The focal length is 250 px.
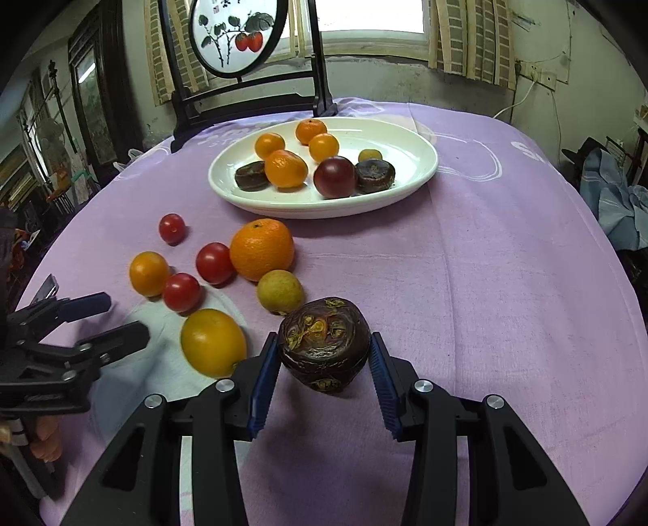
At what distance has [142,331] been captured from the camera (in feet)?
0.40

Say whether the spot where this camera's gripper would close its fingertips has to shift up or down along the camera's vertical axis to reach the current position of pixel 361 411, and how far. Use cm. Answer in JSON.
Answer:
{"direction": "down", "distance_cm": 3.4}

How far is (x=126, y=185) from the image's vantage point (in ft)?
1.14

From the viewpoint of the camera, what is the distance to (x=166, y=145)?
46.4 centimetres

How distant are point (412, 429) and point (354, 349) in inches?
1.77

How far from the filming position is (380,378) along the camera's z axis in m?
0.09

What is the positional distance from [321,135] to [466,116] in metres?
0.37

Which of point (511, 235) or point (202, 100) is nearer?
point (511, 235)

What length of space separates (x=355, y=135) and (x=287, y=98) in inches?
8.12

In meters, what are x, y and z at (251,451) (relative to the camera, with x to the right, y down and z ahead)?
(-0.039, 0.093, 0.103)

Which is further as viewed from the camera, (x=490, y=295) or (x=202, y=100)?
(x=202, y=100)

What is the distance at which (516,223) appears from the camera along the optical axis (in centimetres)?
18.7

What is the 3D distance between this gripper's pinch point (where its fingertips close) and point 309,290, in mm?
49

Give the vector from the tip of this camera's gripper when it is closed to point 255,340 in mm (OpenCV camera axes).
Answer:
(-44, 4, 18)

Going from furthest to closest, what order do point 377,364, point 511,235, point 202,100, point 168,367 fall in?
point 202,100 → point 511,235 → point 168,367 → point 377,364

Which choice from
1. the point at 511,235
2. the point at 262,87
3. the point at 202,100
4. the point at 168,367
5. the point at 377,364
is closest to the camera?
the point at 377,364

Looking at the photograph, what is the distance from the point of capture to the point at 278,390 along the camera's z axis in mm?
126

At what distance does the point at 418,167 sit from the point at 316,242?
147mm

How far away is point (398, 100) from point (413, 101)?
6.6 cm

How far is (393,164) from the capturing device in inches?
10.23

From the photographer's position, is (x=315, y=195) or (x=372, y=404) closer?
(x=372, y=404)

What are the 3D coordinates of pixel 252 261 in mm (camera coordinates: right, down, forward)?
(-47, -9, 157)

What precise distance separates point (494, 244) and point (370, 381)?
153 mm

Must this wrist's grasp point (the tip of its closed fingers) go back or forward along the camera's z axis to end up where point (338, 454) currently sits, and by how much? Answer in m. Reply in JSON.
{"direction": "back", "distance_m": 0.028}

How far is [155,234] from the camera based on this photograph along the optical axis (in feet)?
0.76

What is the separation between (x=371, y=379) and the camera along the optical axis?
0.12m

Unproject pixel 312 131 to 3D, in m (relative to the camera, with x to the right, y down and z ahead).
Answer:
(-0.018, -0.199, 0.302)
